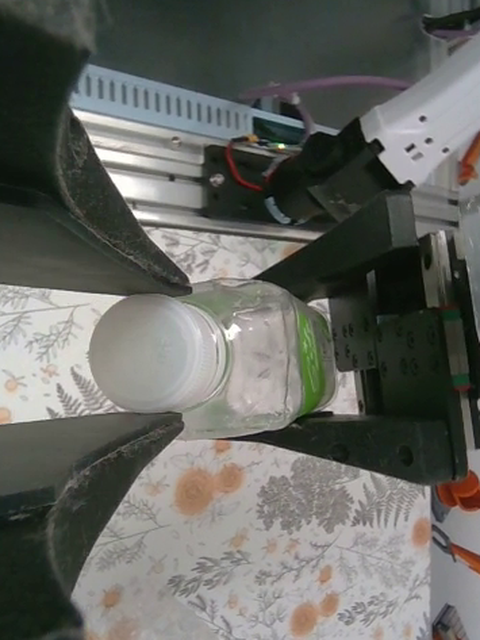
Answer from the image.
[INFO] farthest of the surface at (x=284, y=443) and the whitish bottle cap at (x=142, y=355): The surface at (x=284, y=443)
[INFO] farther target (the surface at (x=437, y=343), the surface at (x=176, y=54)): The surface at (x=176, y=54)
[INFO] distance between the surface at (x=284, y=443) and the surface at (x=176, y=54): 432 mm
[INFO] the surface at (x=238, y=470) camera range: 541 mm
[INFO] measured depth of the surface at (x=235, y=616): 531 mm
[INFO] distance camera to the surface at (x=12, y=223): 69 mm
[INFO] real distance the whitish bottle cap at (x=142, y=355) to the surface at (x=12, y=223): 75 mm
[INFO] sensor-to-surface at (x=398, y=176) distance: 454 mm
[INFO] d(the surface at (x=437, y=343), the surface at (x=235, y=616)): 465 mm
